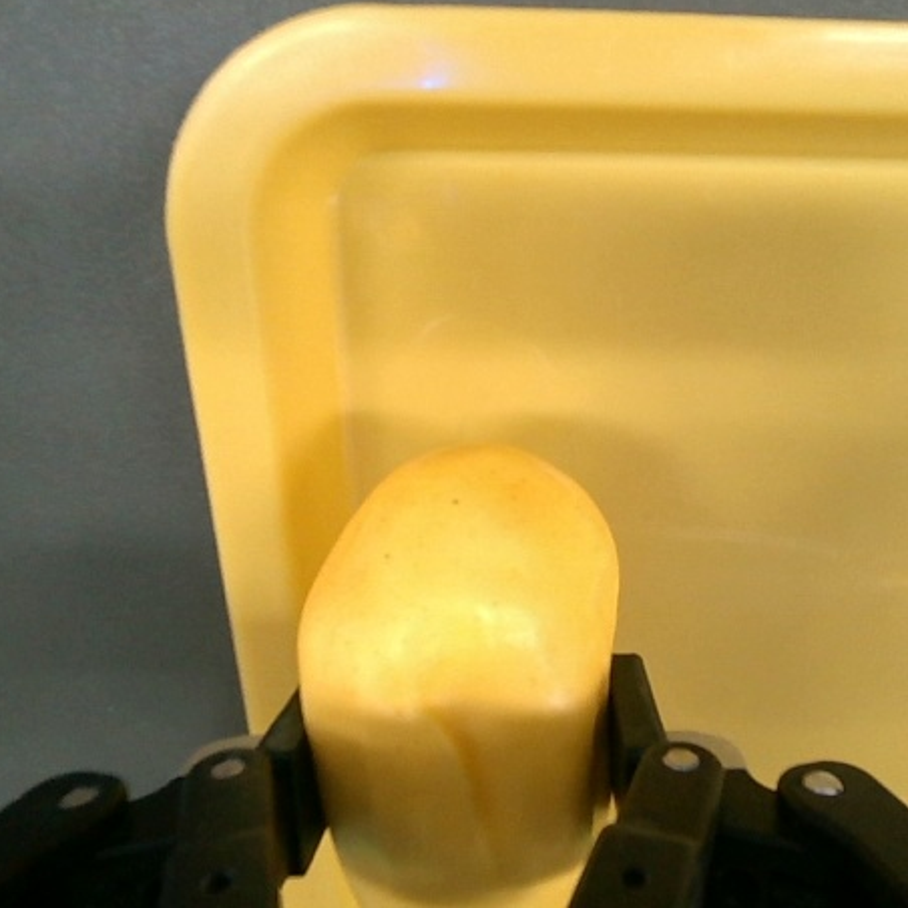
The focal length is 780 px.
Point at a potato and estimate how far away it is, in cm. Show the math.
Pixel: (459, 669)
Edges: (298, 677), (609, 677)
Apparent span = 609 - 298 = 311 px
Physical span ≈ 5.3 cm
Depth = focal length * physical span / apparent span = 780 * 5.3 / 311 = 13.3 cm
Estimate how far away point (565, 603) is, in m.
0.133
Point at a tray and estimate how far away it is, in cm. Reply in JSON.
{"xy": [260, 246], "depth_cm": 13.9}
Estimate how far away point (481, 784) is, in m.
0.123
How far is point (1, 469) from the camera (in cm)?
17.8
